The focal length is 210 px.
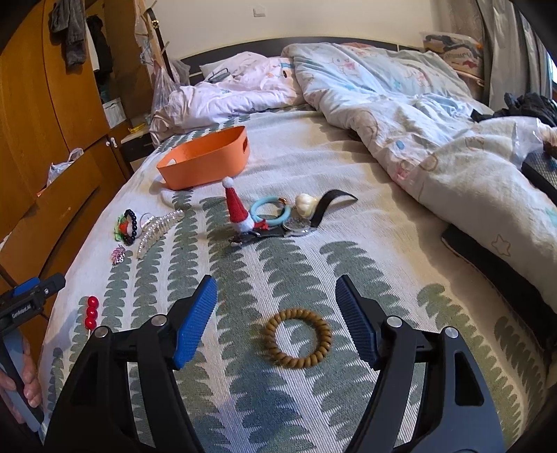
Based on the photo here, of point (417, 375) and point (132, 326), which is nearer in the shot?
point (417, 375)

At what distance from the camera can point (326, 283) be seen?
0.650 ft

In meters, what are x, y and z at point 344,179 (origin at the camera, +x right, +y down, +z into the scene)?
(0.113, -0.072, 0.336)

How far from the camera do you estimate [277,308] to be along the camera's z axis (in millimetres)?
186

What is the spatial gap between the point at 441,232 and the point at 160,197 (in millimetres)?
514

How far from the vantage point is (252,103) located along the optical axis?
0.764 m

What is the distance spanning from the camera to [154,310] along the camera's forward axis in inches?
8.47

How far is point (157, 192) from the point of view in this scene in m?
0.429

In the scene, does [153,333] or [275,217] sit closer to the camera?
[153,333]

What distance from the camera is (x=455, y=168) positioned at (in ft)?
0.691

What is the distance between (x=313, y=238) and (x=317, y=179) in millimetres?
127

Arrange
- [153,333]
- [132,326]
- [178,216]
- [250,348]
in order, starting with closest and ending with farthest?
1. [153,333]
2. [250,348]
3. [132,326]
4. [178,216]

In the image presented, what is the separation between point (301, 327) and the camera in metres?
0.169

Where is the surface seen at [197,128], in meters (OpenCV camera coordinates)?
(-0.319, -0.392, 0.784)

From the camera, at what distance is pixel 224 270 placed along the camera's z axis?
0.784 ft

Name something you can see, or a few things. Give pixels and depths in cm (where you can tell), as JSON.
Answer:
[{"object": "blue ring", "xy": [271, 208]}, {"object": "watch", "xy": [300, 226], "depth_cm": 27.5}]

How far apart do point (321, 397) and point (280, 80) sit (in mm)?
1066

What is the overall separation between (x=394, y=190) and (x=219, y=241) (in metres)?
0.274
